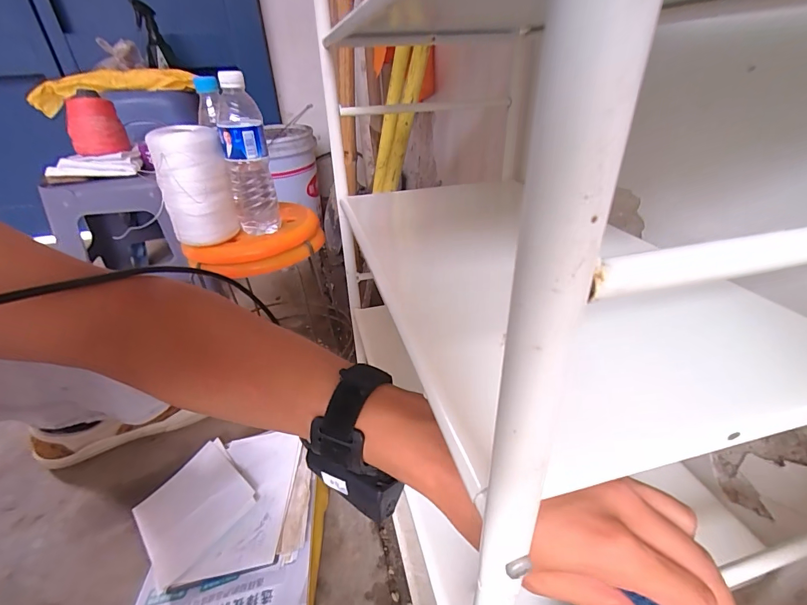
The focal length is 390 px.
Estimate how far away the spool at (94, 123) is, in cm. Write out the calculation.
Opposite edges: (66, 131), (126, 131)
True span ≈ 12.6 cm
Span in the image = 126 - 66 = 60 px
Distance = focal length * true span / span in the image = 390 * 12.6 / 60 = 81.9 cm
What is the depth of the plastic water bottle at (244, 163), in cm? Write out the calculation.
Opposite edges: (230, 70), (260, 235)
True span ≈ 25.4 cm
Span in the image = sqrt((260 - 230)^2 + (235 - 70)^2) = 168 px
Distance = focal length * true span / span in the image = 390 * 25.4 / 168 = 59.0 cm
